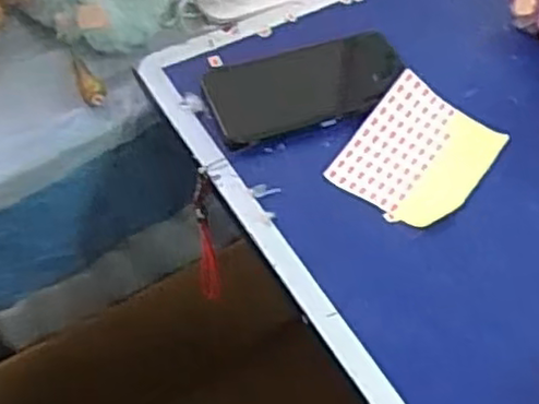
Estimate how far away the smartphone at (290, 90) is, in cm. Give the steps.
Edge pixels: (210, 112), (404, 68)
Physical size across the view ≈ 16.0 cm
Apparent size = √((404 - 210)² + (112 - 68)²) = 199 px
Focal length ≈ 740 px
Depth = focal length · physical size / apparent size = 740 · 16.0 / 199 = 59.5 cm
